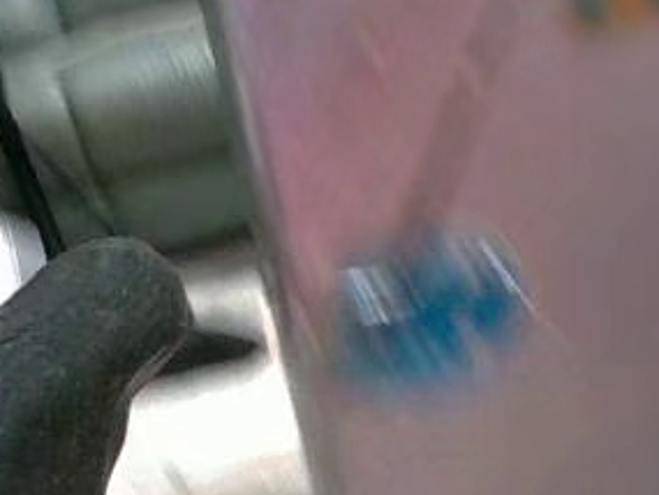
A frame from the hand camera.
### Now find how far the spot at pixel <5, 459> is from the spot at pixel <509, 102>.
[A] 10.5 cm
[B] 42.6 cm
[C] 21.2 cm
[C] 21.2 cm

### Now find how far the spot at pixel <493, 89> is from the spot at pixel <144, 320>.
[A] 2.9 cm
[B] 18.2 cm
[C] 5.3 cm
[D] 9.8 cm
[B] 18.2 cm

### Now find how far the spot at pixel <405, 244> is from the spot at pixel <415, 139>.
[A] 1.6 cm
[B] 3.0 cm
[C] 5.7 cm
[B] 3.0 cm

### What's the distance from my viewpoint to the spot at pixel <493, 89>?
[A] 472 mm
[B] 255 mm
[B] 255 mm

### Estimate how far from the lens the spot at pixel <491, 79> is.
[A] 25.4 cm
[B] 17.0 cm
[A] 25.4 cm

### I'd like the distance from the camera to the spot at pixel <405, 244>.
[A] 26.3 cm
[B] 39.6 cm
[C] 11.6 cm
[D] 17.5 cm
[A] 26.3 cm

